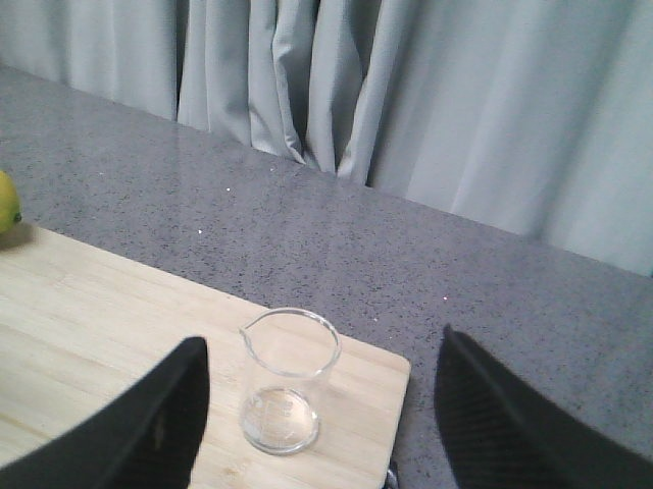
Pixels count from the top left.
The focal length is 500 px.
[request] Along the gripper's pointing direction, how far is the fingertip plane from the lemon?
(1) 240mm
(2) 589mm
(3) 153mm
(4) 376mm
[reply] (1)
[request] How much do the fingers need to go left or right to get in line with the lemon?
(1) right 219mm
(2) left 219mm
[reply] (2)
